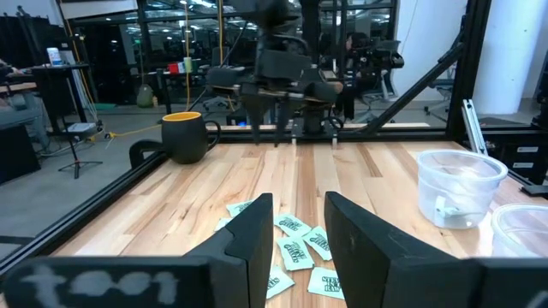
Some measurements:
**The spot at pixel [49, 151] — depth?
(a) 3.18 metres (b) 6.70 metres**
a

**Compute the depth of the spot at pixel [142, 176] in camera coordinates.
(a) 0.21 metres (b) 0.35 metres (c) 0.58 metres (d) 0.98 metres**
c

**Work out whether the spot at pixel [497, 24] or the spot at pixel [465, 54] is the more distant one.
(a) the spot at pixel [465, 54] (b) the spot at pixel [497, 24]**
b

**The spot at pixel [142, 176] to the spot at pixel [473, 109], how far?
(a) 0.78 metres (b) 0.49 metres**
a

**If you stretched a string from the spot at pixel [126, 26] straight to the spot at pixel [497, 24], how long would it be?
(a) 4.85 metres (b) 2.56 metres**
a

